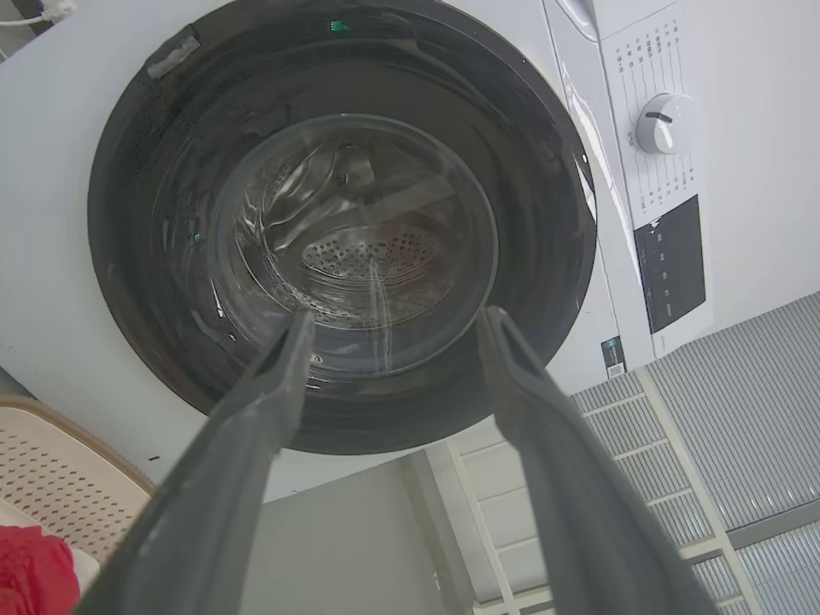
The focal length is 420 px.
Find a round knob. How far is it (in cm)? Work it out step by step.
Location: (669, 114)
Edge pixels: (667, 94), (667, 154)
Size in the image = 154 - 94 = 60 px
Physical size ~ 5.6 cm
Distance from the camera = focal length * physical size / size in the image = 420 * 5.6 / 60 = 39.2 cm
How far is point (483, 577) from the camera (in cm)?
208.1
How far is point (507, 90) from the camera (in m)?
0.347
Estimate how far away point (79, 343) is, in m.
0.484
